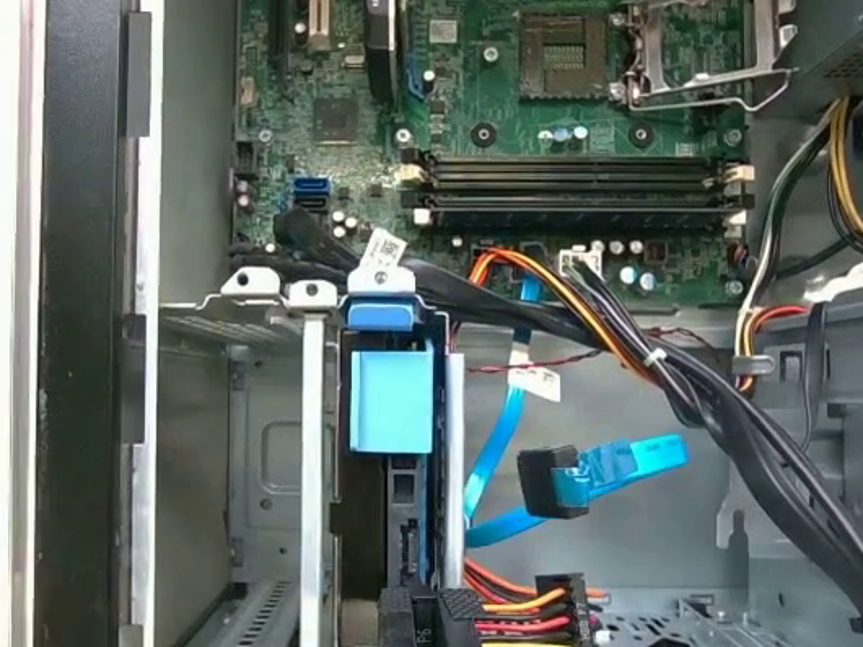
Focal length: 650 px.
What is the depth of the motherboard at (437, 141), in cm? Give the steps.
Actual span ≈ 24.0 cm
Endpoints: (236, 141), (744, 141)
Span in the image = 744 - 236 = 508 px
Depth = focal length × actual span / span in the image = 650 × 24.0 / 508 = 30.7 cm
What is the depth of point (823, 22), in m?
0.26
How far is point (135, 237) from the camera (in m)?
0.16
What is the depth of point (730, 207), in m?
0.28
